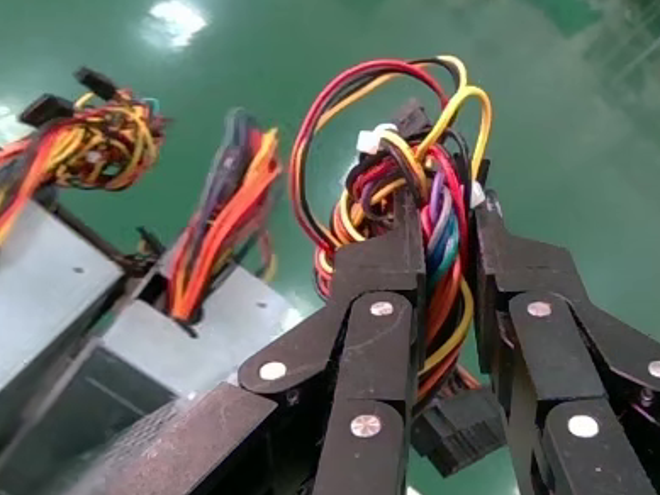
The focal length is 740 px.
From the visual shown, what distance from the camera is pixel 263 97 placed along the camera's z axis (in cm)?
203.3

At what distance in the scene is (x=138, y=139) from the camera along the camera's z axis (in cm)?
39.3

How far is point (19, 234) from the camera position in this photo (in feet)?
1.041

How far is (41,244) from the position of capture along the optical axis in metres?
0.321

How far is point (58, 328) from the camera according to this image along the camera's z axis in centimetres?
30.6

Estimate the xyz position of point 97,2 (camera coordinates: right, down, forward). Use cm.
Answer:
(-57.8, -61.6, 187.5)

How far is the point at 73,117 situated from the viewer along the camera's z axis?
35.0cm

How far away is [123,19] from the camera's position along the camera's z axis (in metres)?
1.890

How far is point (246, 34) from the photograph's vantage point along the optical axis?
2.145m

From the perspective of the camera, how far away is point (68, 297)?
1.037 feet
